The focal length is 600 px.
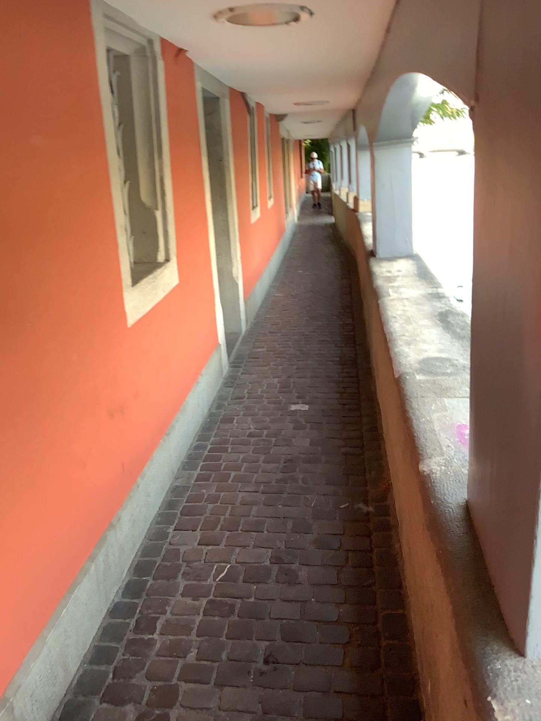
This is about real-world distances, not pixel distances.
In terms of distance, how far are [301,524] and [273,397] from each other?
55.3 inches

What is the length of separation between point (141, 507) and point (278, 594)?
2.21 ft

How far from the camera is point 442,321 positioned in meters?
2.90

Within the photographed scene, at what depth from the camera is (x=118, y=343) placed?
226 centimetres

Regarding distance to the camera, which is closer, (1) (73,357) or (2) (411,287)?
(1) (73,357)

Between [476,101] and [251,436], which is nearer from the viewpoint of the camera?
[476,101]

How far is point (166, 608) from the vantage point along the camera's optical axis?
1990mm

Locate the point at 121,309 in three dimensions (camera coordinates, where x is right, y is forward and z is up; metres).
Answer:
(-0.58, 2.30, 0.19)

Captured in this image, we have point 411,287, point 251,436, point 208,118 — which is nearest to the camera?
point 251,436

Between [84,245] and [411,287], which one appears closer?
[84,245]

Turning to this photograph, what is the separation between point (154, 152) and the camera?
2951 millimetres

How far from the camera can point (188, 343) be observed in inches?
134

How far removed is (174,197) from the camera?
3.16 m

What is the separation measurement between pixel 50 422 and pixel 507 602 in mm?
1253

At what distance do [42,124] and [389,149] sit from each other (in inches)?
135

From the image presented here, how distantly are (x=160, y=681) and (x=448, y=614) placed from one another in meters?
0.95

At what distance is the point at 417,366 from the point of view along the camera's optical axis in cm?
233

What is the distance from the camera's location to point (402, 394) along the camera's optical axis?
215 centimetres

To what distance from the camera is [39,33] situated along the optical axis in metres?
1.66

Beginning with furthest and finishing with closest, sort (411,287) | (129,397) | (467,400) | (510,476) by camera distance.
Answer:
(411,287), (129,397), (467,400), (510,476)

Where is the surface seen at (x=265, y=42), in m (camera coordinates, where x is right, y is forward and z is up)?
(-0.03, 3.01, 1.58)

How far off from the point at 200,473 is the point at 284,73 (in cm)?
274

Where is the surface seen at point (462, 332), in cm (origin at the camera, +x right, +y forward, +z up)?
(86, 271, 12)
